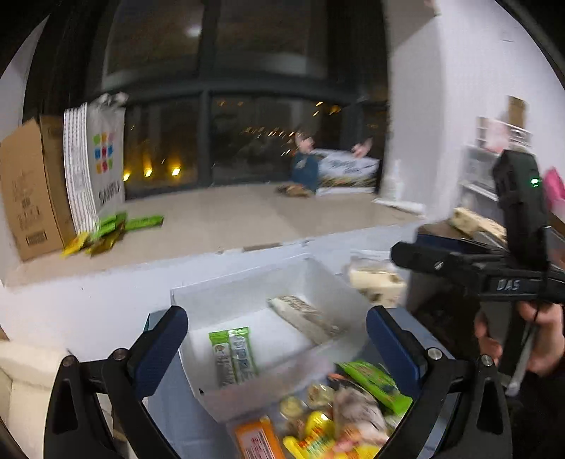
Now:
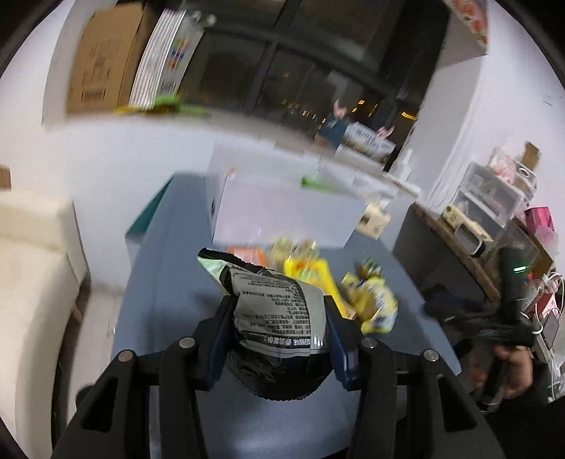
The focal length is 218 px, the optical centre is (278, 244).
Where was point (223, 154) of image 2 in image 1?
[187, 299]
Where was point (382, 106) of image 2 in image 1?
[347, 116]
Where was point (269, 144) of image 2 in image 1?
[237, 251]
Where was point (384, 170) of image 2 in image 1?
[374, 193]
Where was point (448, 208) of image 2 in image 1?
[457, 214]
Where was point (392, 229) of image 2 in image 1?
hidden
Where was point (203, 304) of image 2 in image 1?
out of view
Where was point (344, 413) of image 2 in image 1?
out of view
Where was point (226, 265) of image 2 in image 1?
moved
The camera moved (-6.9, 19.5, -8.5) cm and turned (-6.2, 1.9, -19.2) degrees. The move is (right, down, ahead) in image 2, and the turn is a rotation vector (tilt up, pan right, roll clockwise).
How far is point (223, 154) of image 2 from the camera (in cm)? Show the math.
Same point in image 1: (187, 299)
Lens distortion: too large to triangulate
Depth: about 43.8 cm
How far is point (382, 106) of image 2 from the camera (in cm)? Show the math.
Same point in image 1: (347, 116)
Lens distortion: too large to triangulate
Depth: about 95.1 cm
